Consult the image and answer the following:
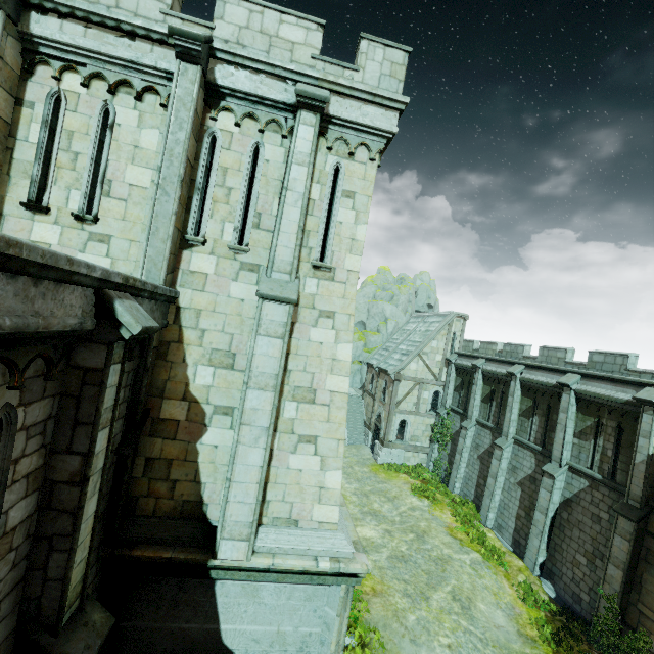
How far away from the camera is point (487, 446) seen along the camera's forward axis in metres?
21.6

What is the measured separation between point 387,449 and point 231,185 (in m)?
24.3

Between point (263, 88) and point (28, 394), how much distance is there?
7325mm

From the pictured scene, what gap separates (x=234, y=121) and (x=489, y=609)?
19317mm

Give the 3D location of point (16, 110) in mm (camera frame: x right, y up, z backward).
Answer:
(-6424, 4477, -6773)

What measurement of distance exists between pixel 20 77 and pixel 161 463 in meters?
8.56

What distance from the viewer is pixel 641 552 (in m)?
12.4

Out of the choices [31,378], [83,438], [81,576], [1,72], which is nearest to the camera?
[31,378]

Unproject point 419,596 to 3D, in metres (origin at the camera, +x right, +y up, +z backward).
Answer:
(3.65, -10.63, -12.91)

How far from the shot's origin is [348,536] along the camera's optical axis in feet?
24.9

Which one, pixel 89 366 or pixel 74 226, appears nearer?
pixel 89 366

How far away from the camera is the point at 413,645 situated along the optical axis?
11.0 m

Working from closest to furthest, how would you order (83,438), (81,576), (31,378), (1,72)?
(31,378) < (83,438) < (81,576) < (1,72)

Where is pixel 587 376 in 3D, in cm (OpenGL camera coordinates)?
(1249, -238, -1570)

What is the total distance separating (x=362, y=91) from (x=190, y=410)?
26.7 feet

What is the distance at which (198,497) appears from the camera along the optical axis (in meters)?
7.03

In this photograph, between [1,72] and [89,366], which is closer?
[89,366]

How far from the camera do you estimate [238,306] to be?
7418mm

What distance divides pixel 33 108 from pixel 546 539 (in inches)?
950

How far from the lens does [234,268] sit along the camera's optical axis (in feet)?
24.5

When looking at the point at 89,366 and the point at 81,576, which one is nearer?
the point at 89,366

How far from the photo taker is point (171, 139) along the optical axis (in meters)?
6.69

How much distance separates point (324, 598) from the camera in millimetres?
7227
